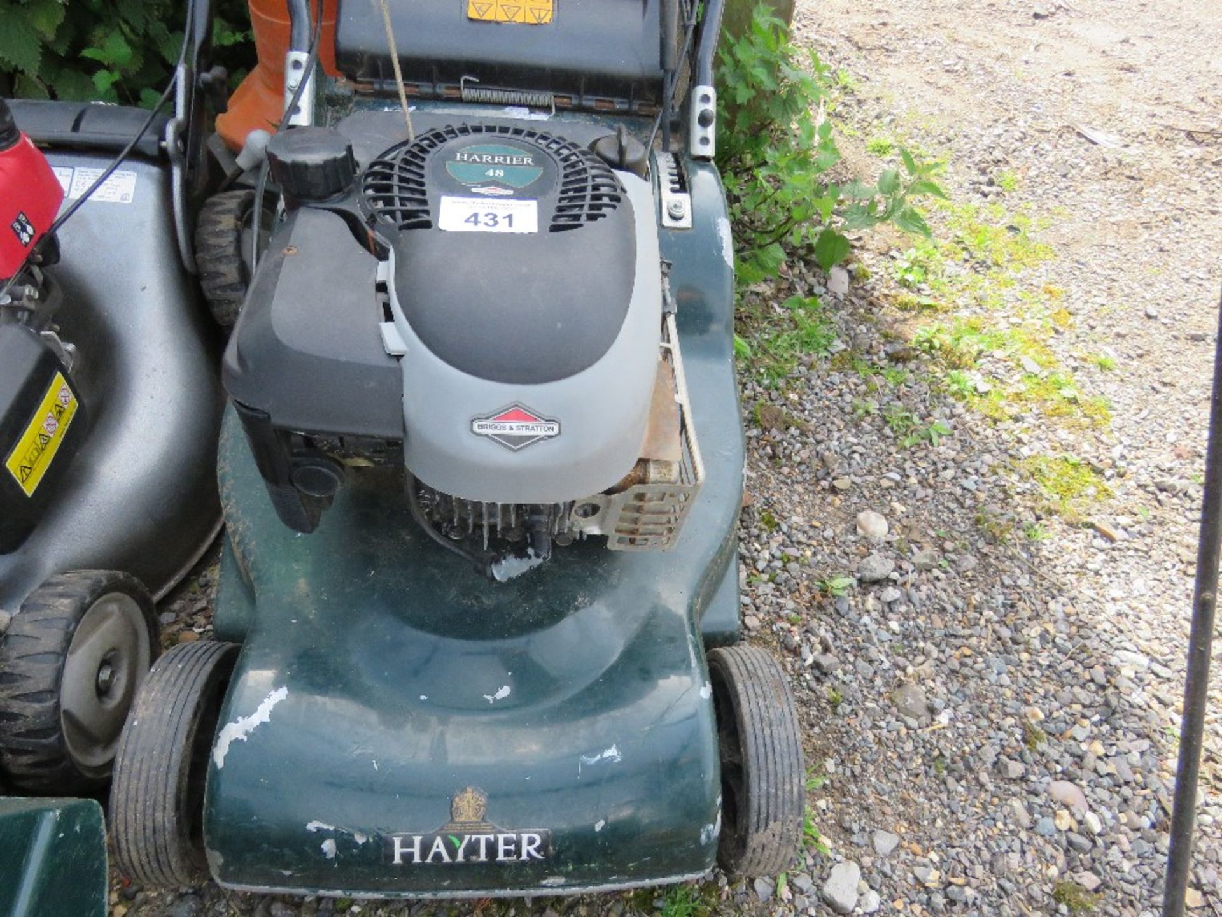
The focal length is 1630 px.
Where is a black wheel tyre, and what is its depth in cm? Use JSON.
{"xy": [168, 765], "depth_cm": 130.4}
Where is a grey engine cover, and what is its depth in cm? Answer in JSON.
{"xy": [522, 318], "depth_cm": 115.8}
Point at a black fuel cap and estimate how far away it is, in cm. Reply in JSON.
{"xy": [312, 163], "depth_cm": 124.3}
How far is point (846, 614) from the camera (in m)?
1.75
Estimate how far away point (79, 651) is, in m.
1.40
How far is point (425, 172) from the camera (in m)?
1.24
